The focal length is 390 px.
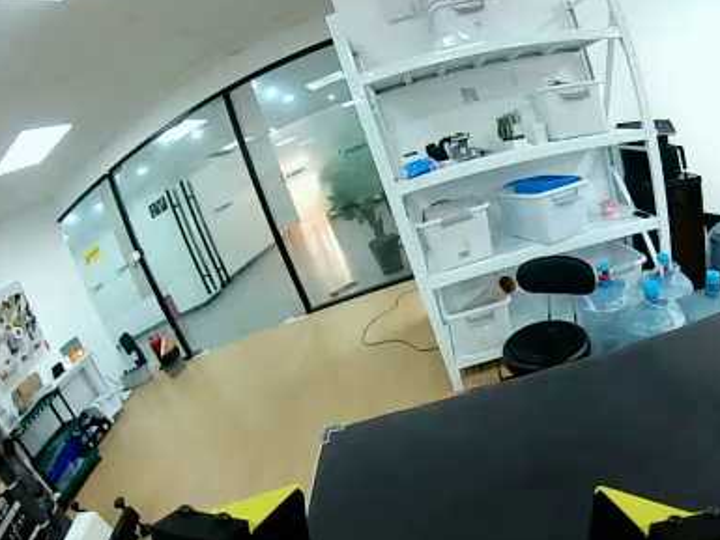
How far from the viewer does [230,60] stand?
9.445 ft

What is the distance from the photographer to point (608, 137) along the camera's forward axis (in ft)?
4.250

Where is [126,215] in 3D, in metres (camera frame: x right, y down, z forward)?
(-2.347, -0.642, 3.416)

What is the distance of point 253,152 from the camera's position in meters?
3.195

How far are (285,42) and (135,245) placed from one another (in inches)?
90.74

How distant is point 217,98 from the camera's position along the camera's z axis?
301.8 cm

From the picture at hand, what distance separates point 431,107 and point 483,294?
957mm

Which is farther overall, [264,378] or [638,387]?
[264,378]

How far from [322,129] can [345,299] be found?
151.6 cm

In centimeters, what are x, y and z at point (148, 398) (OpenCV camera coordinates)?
(-213.5, 110.9, 332.3)

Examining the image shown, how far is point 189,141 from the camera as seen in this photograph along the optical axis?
319.5cm

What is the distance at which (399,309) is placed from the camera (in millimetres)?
2958

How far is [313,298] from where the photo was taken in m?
3.603

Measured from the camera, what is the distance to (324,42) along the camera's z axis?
2.783 m

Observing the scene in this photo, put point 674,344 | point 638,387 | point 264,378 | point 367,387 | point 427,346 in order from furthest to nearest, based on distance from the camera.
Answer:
point 264,378
point 427,346
point 367,387
point 674,344
point 638,387

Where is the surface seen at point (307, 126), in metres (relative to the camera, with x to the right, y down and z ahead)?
(-0.468, -1.188, 3.088)

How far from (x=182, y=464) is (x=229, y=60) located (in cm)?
301.4

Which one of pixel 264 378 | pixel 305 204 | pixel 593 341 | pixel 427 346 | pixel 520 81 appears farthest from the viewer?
pixel 305 204

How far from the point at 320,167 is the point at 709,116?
2.843 m

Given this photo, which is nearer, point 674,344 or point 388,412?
point 674,344

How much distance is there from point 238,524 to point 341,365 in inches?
96.60

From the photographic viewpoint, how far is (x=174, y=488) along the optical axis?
6.040ft

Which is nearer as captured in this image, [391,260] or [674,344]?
[674,344]
